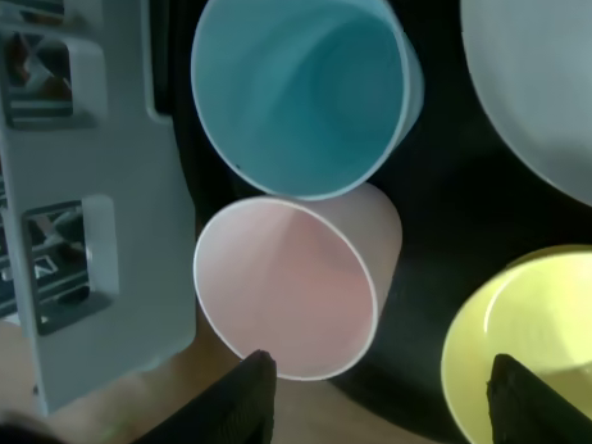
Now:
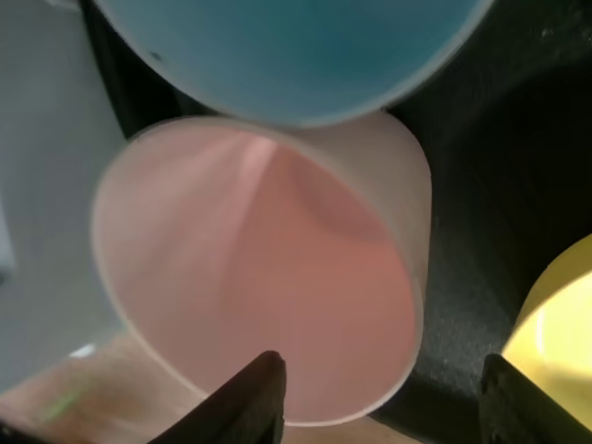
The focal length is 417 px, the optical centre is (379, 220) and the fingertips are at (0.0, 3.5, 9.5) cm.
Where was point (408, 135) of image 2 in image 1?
[386, 200]
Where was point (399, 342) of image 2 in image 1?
[359, 335]
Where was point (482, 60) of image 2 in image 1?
[429, 151]
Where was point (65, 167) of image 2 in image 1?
[156, 227]
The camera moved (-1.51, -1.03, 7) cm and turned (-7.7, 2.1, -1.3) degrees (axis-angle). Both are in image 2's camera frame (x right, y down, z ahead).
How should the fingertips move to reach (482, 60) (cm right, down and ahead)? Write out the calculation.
Same point in image 1: (429, 151)
Lens distortion: small
Corrected for the turn = (429, 151) rotated by (7.7, -2.1, 1.3) degrees = (417, 93)
Disparity in x = 417 - 482 = -65 px
Pixels from centre = 417 - 379 = 38 px
Depth = (focal length * move right - pixels from centre * move ahead) / disparity = (417 * (-1.51) - 38 * 7) / (-65) = (-629.67 - 266) / (-65) = -895.67 / (-65) = 13.8 cm
Right of the camera = (x - centre x) * depth / focal length = (482 - 379) * 13.8 / 417 = 3.4 cm
Down from the camera = (y - centre y) * depth / focal length = (60 - 220) * 13.8 / 417 = -5.3 cm
Offset = (right, down, depth) - fingertips = (3.4, -5.3, 13.8) - (0.0, 3.5, 9.5) = (3.4, -8.8, 4.3) cm
If I closed now, would that point be between the fingertips? no
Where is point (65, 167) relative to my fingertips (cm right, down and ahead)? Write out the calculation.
Same point in image 1: (156, 227)
Lens distortion: small
Corrected for the turn = (156, 227) rotated by (7.7, -2.1, 1.3) degrees = (135, 165)
Disparity in x = 135 - 65 = 70 px
Pixels from centre = 135 - 379 = -244 px
Depth = (focal length * move right - pixels from centre * move ahead) / disparity = (417 * (-1.51) - (-244) * 7) / 70 = (-629.67 - (-1708)) / 70 = 1078.33 / 70 = 15.4 cm
Right of the camera = (x - centre x) * depth / focal length = (65 - 379) * 15.4 / 417 = -11.6 cm
Down from the camera = (y - centre y) * depth / focal length = (167 - 220) * 15.4 / 417 = -2.0 cm
Offset = (right, down, depth) - fingertips = (-11.6, -2.0, 15.4) - (0.0, 3.5, 9.5) = (-11.6, -5.5, 5.9) cm
If I closed now, would that point be between the fingertips? no
